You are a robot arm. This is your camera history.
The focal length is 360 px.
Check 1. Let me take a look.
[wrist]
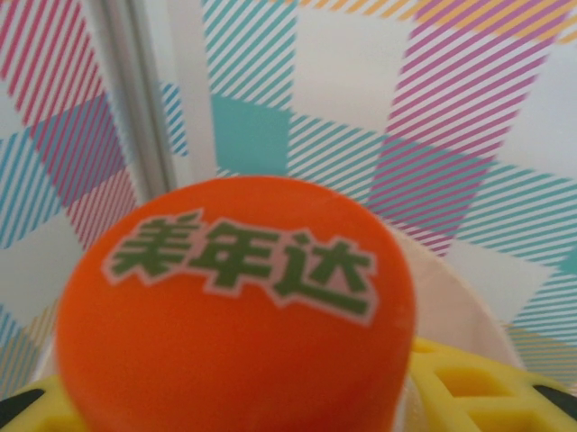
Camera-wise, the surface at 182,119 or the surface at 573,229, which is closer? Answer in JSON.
{"value": "surface at 573,229"}
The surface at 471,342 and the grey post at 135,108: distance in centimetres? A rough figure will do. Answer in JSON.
{"value_cm": 36}
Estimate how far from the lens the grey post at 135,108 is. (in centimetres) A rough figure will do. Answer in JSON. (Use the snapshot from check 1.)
{"value_cm": 37}
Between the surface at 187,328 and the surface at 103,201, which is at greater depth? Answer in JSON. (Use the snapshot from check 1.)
{"value": "surface at 103,201"}
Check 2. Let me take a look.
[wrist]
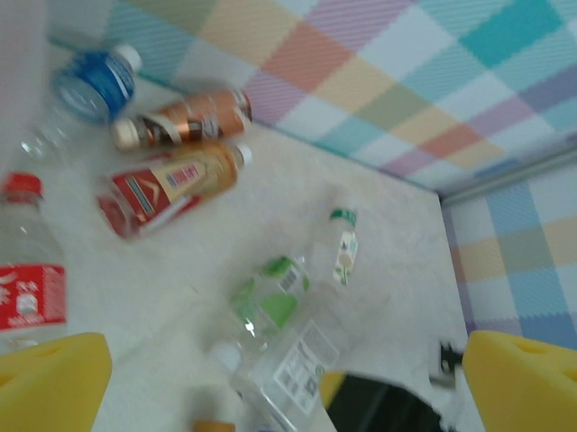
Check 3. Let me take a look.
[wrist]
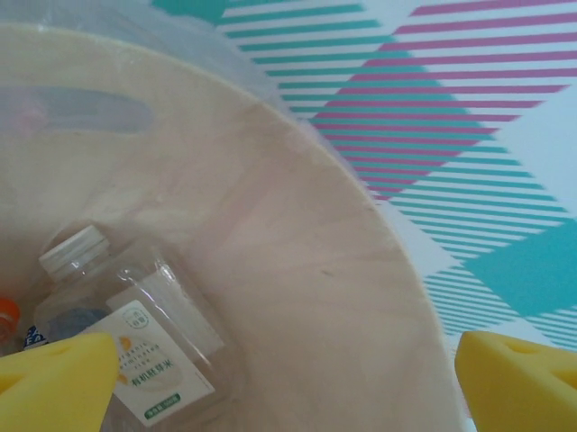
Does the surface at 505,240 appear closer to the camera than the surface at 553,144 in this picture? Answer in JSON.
{"value": false}
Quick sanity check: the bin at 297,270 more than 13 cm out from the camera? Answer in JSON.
{"value": true}
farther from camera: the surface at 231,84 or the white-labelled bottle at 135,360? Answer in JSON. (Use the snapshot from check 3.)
{"value": "white-labelled bottle at 135,360"}
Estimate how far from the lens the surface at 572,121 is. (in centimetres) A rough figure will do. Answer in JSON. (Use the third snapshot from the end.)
{"value_cm": 24}
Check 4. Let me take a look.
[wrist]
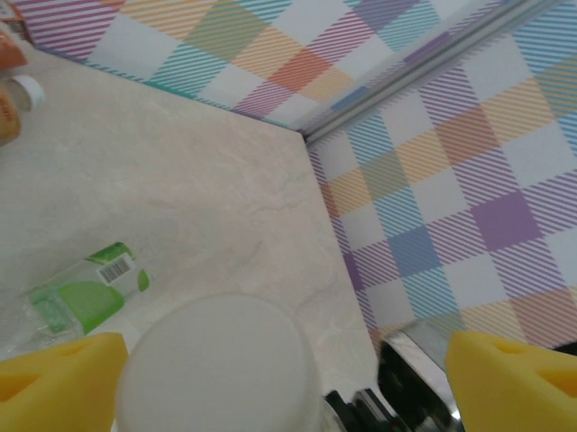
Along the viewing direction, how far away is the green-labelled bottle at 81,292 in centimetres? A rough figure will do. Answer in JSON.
{"value_cm": 28}
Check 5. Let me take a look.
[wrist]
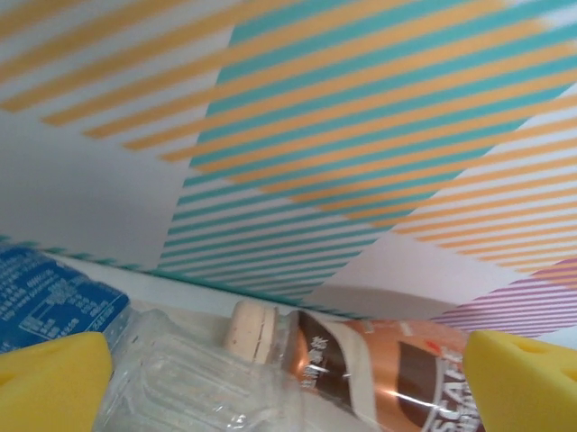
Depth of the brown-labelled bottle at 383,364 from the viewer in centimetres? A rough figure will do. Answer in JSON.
{"value_cm": 16}
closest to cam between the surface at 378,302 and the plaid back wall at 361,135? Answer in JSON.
{"value": "plaid back wall at 361,135"}
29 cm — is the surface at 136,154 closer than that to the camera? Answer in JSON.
{"value": true}
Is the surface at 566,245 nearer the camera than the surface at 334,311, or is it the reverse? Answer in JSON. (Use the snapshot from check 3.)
{"value": "surface at 334,311"}
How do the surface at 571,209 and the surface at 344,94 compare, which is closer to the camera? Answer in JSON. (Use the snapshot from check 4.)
{"value": "surface at 571,209"}
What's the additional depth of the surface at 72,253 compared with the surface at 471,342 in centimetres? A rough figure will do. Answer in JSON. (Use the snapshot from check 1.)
{"value_cm": 14}
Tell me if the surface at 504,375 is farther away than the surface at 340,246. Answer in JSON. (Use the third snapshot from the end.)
{"value": false}
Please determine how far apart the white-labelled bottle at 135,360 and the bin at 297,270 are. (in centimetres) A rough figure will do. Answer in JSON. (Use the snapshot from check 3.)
{"value_cm": 13}
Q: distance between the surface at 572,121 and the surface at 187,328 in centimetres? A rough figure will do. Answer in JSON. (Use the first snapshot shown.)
{"value_cm": 30}
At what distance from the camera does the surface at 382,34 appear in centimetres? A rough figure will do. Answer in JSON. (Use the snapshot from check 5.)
{"value_cm": 9}
